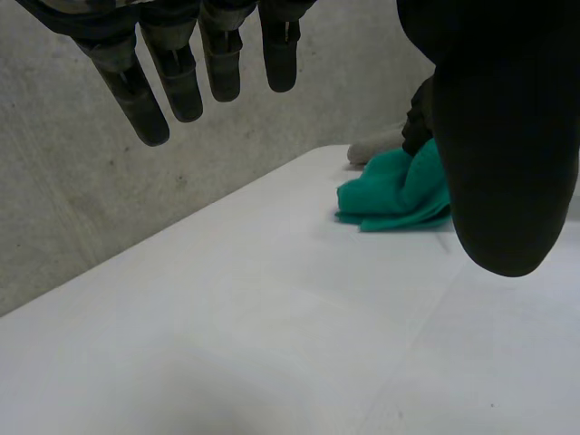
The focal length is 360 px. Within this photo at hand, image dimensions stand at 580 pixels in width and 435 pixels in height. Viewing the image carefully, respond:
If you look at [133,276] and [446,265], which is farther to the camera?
[133,276]

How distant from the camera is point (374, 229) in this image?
48.1cm

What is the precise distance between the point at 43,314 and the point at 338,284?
0.423 metres

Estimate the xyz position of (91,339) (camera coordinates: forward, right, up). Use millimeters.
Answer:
(409, -232, -138)

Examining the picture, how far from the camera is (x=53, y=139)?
0.553 m

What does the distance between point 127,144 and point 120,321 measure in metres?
0.342

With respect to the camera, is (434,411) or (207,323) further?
(207,323)

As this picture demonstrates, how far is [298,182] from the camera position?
2.474 ft

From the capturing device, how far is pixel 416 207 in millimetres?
472

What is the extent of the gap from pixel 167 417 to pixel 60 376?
0.521ft

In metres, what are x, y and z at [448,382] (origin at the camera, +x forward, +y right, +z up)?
(0.250, 0.111, -0.115)

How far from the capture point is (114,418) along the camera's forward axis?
29.6cm

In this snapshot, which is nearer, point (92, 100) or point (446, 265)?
point (446, 265)

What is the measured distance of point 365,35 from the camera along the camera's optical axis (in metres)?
1.127

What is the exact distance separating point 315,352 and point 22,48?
0.588m

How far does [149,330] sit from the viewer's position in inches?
15.60

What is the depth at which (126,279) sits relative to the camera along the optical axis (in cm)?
53.3

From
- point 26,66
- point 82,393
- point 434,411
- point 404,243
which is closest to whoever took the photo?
point 434,411

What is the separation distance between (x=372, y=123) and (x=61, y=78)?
0.930 m

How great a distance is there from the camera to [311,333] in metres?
0.330

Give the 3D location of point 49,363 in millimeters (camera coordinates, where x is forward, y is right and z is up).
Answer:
(387, -265, -157)

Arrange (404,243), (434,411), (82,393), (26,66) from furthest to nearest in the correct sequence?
(26,66) > (404,243) > (82,393) > (434,411)

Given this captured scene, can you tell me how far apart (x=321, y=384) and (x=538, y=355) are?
6.26 inches
